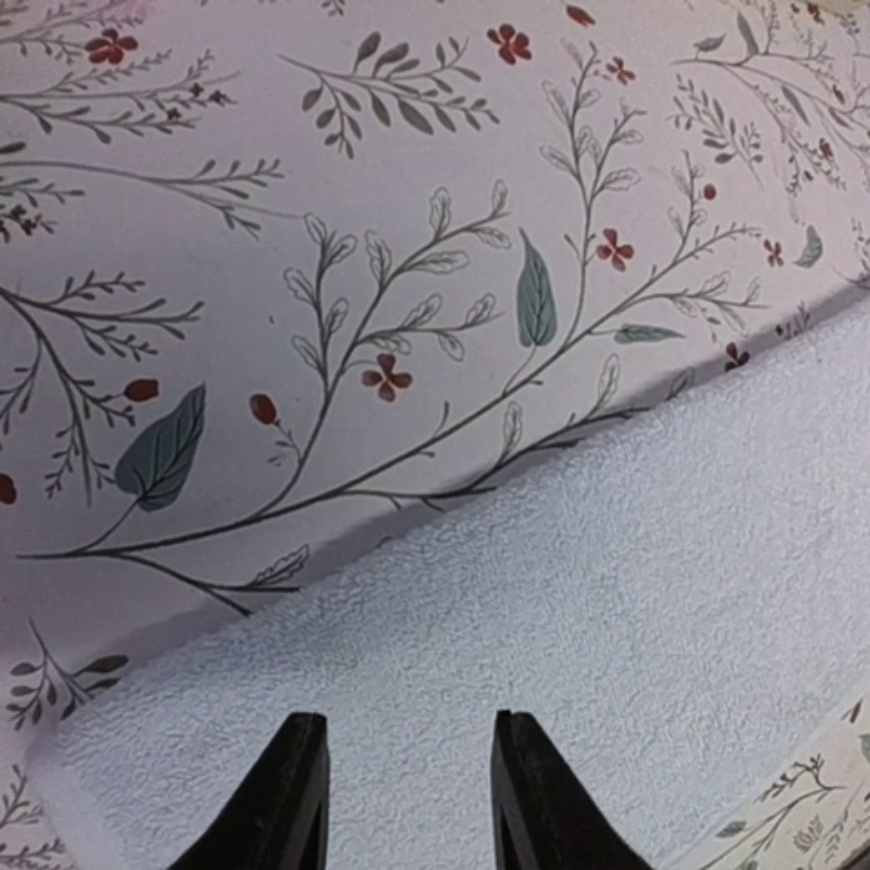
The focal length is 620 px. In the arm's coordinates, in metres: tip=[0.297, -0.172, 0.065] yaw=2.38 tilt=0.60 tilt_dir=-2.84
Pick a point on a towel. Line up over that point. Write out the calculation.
Towel: pixel (687, 589)
Where the gripper would land: (337, 643)
Gap right in the picture ≈ 0.117 m
Gap up in the picture ≈ 0.004 m
Picture right, in the arm's axes = (cos(yaw), sin(yaw)) = (cos(2.38), sin(2.38)) = (-0.724, 0.690)
Picture up, in the arm's axes = (-sin(yaw), cos(yaw)) = (-0.690, -0.724)
Move = gap right * picture right + gap up * picture up = 0.117 * (-0.724, 0.690) + 0.004 * (-0.690, -0.724) = (-0.087, 0.078) m
Goal = tip + move = (0.297, -0.172) + (-0.087, 0.078) = (0.210, -0.094) m
Length of the move = sqrt((-0.087)^2 + 0.078^2) = 0.117 m
Already lined up (within 0.02 m)? 0.117 >= 0.02, so no
